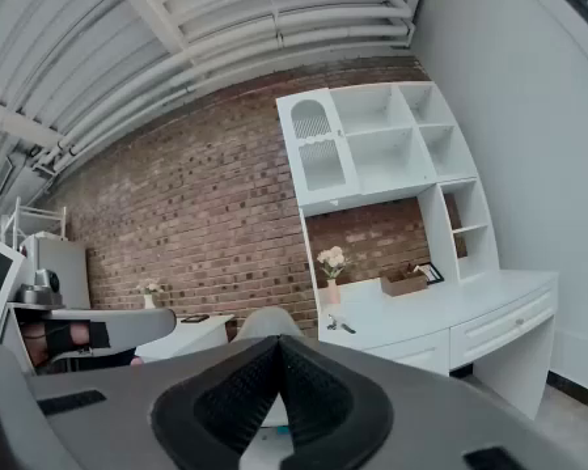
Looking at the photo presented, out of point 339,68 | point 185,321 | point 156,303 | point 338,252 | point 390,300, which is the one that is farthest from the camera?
point 339,68

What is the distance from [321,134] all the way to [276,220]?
576 millimetres

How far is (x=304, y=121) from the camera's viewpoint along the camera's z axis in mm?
968

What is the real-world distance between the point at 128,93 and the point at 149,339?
2.164 metres

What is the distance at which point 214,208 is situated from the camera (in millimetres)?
1307

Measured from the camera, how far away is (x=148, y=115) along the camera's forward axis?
1.474m

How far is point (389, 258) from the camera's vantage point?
114.7cm

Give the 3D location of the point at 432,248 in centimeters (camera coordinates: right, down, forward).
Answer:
(78.9, 7.1, 100.6)

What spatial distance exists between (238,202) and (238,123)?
641 mm

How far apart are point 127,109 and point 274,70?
1363mm

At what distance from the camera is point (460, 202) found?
101.0 cm

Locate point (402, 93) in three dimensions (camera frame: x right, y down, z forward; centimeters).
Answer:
(68.1, -87.1, 99.9)

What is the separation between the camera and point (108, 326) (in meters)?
0.098

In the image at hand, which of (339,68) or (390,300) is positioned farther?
(339,68)

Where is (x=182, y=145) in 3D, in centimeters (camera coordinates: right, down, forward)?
(-90.8, -74.4, 141.1)

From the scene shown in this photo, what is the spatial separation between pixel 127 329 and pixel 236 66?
1.905 metres

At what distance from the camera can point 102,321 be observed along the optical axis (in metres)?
0.096

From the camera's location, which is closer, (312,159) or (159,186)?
(312,159)

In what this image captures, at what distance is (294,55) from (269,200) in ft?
3.956

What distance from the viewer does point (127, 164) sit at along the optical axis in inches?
58.51

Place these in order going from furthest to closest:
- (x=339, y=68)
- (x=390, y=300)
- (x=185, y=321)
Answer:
(x=339, y=68)
(x=185, y=321)
(x=390, y=300)

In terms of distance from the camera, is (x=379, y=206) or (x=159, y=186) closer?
(x=379, y=206)

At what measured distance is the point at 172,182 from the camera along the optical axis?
138.0cm
